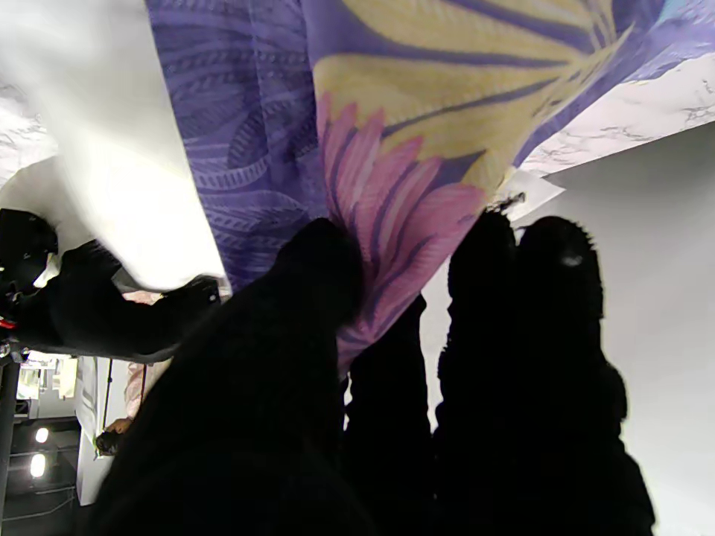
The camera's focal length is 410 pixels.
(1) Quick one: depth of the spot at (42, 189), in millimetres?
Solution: About 331 millimetres
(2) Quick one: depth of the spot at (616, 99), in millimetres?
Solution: About 351 millimetres
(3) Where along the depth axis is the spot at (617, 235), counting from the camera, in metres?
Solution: About 0.459 metres
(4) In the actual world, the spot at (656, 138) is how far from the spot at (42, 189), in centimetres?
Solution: About 56.2 centimetres
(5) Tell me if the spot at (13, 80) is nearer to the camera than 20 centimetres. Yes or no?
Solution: No
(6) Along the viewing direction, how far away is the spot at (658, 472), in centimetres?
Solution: About 39.8 centimetres
